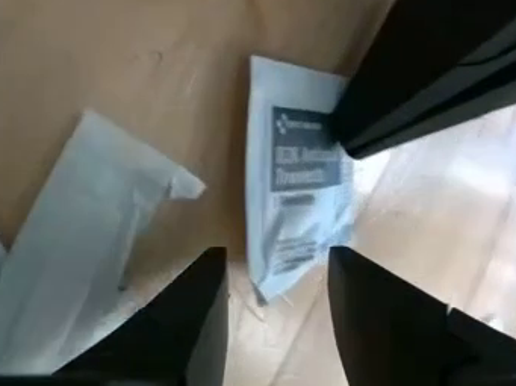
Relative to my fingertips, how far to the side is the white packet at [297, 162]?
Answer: Right 0.3 centimeters
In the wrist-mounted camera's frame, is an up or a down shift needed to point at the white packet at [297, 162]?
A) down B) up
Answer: B)
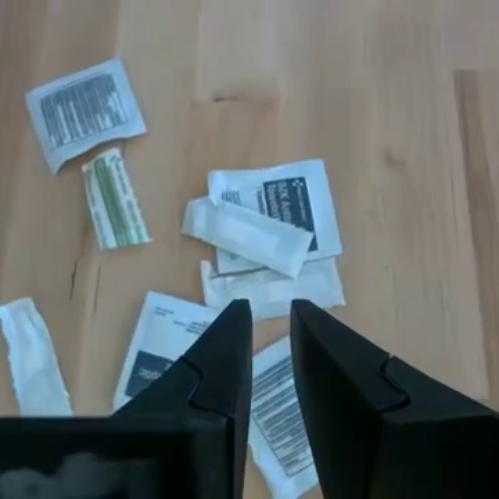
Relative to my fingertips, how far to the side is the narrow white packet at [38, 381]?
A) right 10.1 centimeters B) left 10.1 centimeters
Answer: B)
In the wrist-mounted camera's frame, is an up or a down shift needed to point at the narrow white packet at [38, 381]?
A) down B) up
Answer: A)
